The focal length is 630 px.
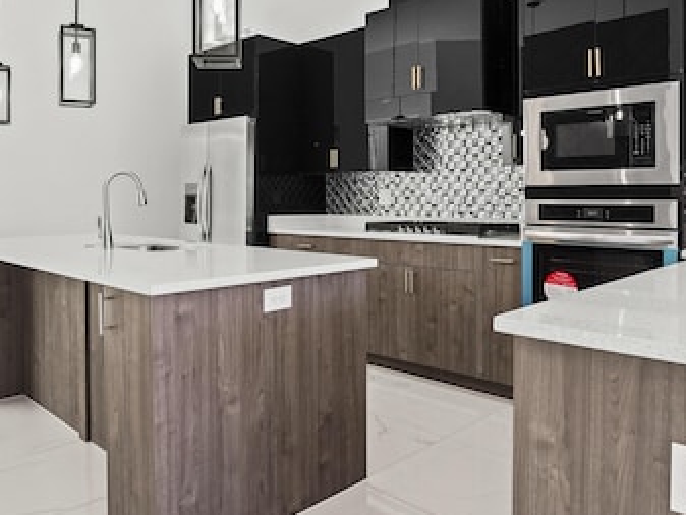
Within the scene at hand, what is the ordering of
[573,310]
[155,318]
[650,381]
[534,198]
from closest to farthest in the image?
[650,381] < [573,310] < [155,318] < [534,198]

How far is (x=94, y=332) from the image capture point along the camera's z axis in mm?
2973

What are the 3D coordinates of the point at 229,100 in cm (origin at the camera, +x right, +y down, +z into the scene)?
(-101, -140, 549)

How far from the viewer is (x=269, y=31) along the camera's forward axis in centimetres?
597

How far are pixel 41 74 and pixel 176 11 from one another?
167cm

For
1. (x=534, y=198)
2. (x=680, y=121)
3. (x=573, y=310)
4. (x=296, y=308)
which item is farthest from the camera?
(x=534, y=198)

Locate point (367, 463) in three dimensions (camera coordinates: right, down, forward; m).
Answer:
(0.10, 0.87, 2.78)

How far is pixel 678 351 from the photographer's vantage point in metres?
1.04

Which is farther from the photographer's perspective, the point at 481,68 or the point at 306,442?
the point at 481,68

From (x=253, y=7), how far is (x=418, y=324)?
12.7 feet

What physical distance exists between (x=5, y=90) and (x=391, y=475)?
9.39 feet

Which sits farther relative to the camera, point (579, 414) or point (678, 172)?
point (678, 172)

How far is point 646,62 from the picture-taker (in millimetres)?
2886

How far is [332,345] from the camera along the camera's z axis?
8.13 feet

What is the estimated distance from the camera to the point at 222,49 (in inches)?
91.9

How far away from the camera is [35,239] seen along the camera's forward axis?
3.66 m

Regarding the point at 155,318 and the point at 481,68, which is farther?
the point at 481,68

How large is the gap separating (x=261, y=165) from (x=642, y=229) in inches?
121

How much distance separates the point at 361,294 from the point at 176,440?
0.91 m

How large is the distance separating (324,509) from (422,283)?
1746mm

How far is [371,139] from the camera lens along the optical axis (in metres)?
4.67

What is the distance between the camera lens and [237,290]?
2156mm

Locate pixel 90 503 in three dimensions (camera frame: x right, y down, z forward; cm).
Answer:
(-97, 93, 251)
